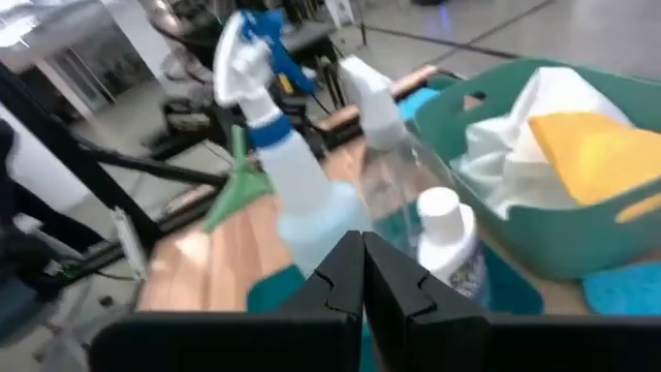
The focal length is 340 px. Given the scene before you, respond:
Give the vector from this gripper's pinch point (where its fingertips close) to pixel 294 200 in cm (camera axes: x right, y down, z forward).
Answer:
(-4.1, -0.8, 17.2)

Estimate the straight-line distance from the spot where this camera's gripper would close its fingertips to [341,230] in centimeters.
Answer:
17.8

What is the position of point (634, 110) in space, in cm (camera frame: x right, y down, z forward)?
(30.7, -7.9, 33.6)

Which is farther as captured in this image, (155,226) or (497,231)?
(155,226)

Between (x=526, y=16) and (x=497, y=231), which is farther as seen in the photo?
(x=526, y=16)

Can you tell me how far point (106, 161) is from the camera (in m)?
0.618

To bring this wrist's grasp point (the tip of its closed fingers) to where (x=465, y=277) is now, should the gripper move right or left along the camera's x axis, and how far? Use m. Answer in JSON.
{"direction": "right", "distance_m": 0.083}

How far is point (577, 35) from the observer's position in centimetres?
246.4

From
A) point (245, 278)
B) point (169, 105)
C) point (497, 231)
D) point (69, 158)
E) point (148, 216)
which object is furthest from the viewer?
point (148, 216)

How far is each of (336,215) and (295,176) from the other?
4.9 centimetres

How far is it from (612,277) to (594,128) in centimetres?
14.4

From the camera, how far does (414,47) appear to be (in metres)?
3.674

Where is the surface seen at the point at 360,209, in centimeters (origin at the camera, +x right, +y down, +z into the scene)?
(2.7, 1.9, 30.0)

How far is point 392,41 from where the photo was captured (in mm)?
4119

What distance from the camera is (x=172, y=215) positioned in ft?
2.473

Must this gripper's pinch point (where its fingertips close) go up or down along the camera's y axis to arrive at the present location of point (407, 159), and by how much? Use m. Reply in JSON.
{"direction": "up", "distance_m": 0.041}

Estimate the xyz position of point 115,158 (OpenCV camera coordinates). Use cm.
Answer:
(-40.3, -5.5, 62.2)

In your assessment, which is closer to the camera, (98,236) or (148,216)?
(148,216)

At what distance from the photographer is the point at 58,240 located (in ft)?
5.809

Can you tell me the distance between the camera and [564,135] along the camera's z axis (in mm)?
325

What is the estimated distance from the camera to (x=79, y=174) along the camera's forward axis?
61.1cm

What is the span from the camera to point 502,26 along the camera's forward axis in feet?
10.423

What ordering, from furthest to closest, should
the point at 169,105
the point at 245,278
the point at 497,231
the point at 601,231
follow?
the point at 245,278 → the point at 169,105 → the point at 497,231 → the point at 601,231

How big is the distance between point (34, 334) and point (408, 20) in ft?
16.663

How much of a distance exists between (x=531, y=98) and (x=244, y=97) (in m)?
0.344

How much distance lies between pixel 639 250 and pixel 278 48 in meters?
0.360

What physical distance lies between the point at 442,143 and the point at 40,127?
2.152 feet
